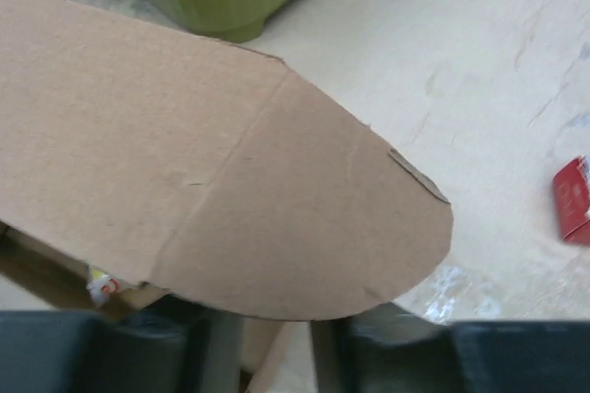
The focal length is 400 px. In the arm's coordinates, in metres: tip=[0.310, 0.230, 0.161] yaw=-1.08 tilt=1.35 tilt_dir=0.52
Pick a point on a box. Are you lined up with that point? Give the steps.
Box: pixel (571, 179)
Going straight down, the gripper lands at: (273, 247)
Error right in the image ≈ 0.189 m
Error up in the image ≈ 0.079 m
Image right, in the arm's axes = (cos(yaw), sin(yaw)) = (cos(-1.08), sin(-1.08)) = (0.471, -0.882)
Image up, in the arm's axes = (-sin(yaw), cos(yaw)) = (0.882, 0.471)
Move = error right × image right + error up × image up = 0.189 × (0.471, -0.882) + 0.079 × (0.882, 0.471) = (0.159, -0.129) m
New position = tip + move = (0.310, 0.230) + (0.159, -0.129) = (0.469, 0.101) m
Distance to move = √(0.159² + (-0.129)²) = 0.205 m
Lined up (within 0.02 m)? 0.205 ≥ 0.02, so no
